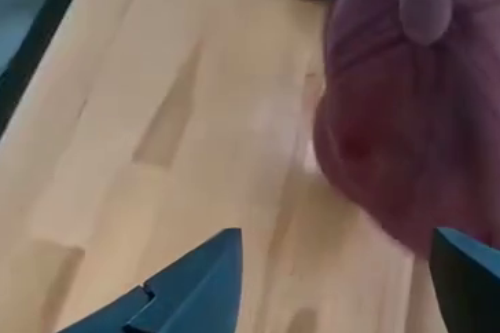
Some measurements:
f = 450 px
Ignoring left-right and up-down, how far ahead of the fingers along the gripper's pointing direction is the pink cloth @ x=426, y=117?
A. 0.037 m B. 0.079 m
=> A.
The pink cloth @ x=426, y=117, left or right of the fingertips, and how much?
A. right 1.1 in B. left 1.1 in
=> A.
